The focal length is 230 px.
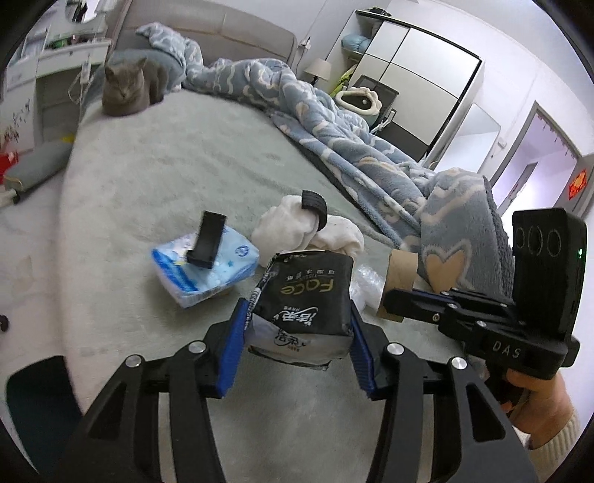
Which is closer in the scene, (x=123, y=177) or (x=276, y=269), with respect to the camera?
(x=276, y=269)

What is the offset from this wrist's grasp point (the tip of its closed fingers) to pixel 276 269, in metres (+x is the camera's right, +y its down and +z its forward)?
(-0.011, -0.021, 0.006)

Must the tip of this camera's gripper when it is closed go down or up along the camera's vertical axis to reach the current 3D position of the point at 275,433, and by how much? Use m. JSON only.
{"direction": "down", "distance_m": 0.093}

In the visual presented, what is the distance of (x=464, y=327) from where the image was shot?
0.096 metres

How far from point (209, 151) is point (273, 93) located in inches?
20.38

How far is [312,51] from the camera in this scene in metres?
1.716

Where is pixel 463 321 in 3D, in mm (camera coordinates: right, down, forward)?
(101, 46, 104)

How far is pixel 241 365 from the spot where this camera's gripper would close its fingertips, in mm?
67

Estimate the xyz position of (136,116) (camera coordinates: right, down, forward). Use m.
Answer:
(-0.380, -0.310, 0.380)

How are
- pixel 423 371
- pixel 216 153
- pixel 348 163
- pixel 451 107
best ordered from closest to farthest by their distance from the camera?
pixel 423 371 < pixel 216 153 < pixel 348 163 < pixel 451 107

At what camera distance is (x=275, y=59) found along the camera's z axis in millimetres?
1243

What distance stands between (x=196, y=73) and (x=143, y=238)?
933 millimetres

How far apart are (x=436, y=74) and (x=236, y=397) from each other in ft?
8.002

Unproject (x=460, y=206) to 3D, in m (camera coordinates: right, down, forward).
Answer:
(0.250, -0.060, 0.275)

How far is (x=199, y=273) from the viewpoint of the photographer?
15.3 centimetres

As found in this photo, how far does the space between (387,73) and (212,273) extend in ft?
7.972

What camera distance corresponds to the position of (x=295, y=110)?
606mm

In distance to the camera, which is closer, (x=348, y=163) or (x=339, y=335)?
(x=339, y=335)

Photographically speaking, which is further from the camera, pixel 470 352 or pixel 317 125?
pixel 317 125

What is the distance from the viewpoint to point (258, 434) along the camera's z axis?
0.112 m

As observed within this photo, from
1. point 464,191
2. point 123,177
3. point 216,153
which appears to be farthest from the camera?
point 216,153

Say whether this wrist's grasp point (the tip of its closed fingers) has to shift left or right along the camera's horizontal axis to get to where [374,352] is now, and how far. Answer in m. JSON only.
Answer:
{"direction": "right", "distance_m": 0.030}

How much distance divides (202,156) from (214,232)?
0.238 m

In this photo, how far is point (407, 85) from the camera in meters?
1.537

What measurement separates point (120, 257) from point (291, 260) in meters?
0.161

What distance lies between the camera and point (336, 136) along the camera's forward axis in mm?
524

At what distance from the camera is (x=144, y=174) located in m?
0.254
